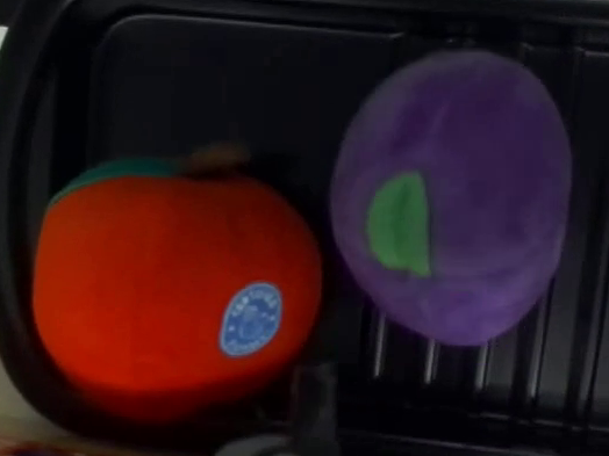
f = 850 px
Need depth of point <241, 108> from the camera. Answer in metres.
0.29 metres.
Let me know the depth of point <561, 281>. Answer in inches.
11 inches.
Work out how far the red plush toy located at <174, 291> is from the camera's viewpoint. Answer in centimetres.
22 centimetres.
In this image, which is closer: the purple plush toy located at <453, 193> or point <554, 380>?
The purple plush toy located at <453, 193>.
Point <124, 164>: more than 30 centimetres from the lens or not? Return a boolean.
False
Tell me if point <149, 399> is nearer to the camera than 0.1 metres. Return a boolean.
False
